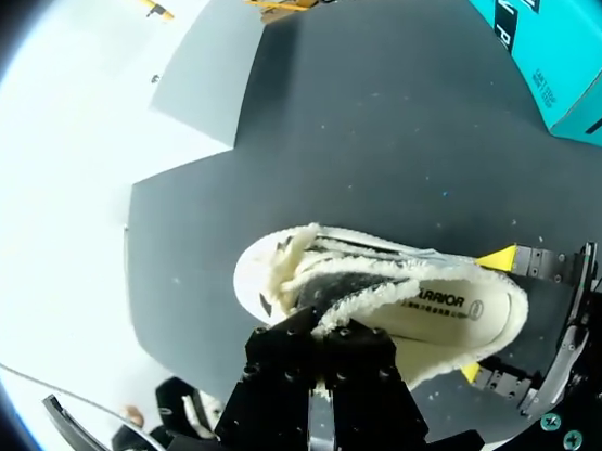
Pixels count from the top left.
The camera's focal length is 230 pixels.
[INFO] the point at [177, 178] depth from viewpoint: 36 centimetres
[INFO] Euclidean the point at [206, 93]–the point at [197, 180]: 14 centimetres
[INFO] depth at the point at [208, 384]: 30 centimetres
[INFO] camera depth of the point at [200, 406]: 132 centimetres
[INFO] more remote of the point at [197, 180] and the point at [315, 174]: The point at [197, 180]
